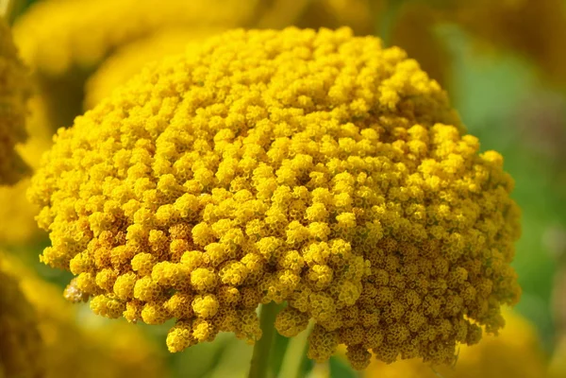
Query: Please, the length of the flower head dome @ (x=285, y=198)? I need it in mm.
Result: 95 millimeters end to end.
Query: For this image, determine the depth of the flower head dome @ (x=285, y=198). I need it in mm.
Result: Its depth is about 247 millimeters.
